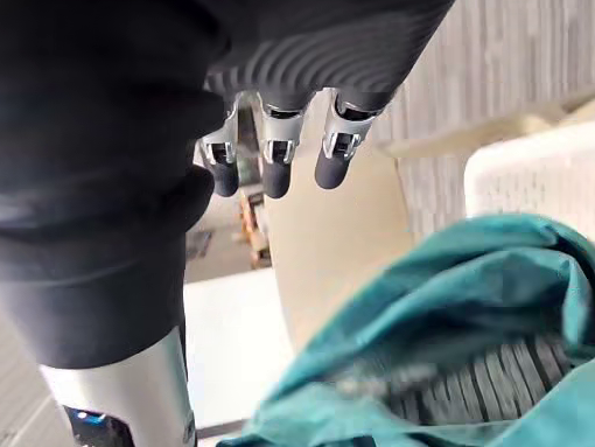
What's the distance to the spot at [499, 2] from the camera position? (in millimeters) I'd estimate 1038 mm.
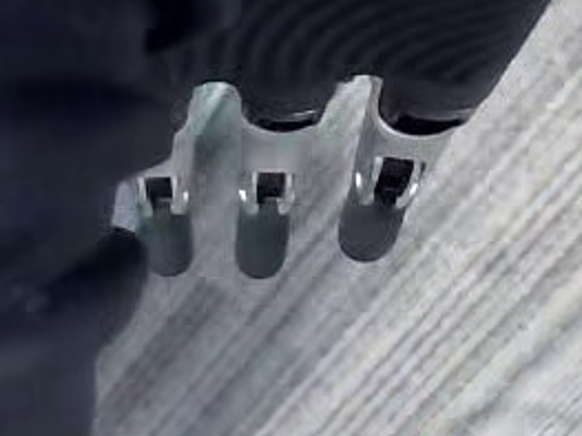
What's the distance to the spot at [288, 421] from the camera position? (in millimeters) I'd estimate 389 mm.
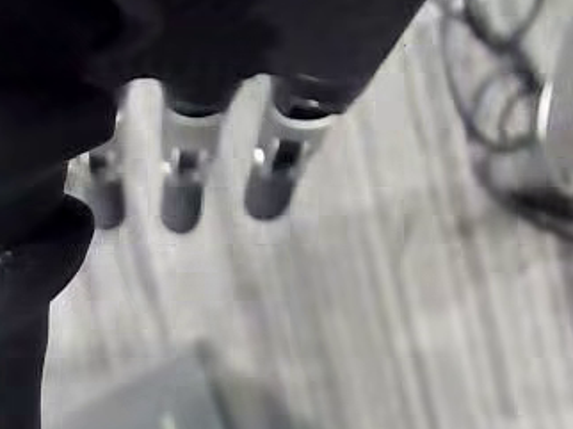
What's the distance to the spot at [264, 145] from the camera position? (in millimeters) I'd estimate 169 mm.
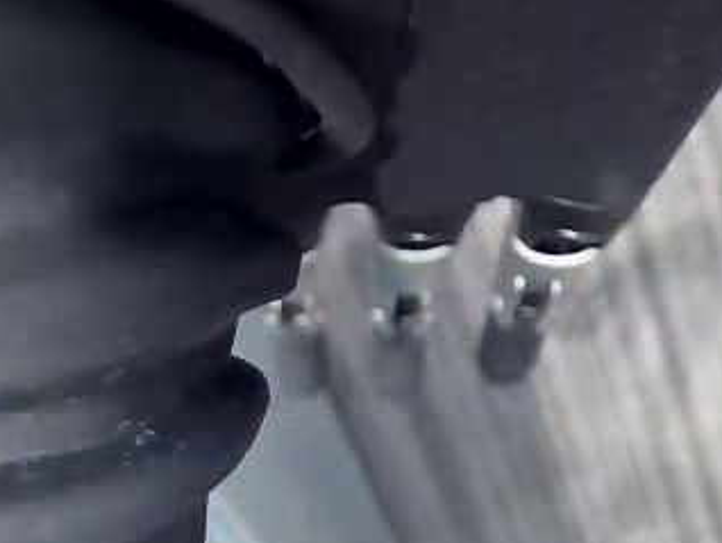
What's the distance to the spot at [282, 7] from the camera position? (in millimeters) I'd estimate 52 mm.
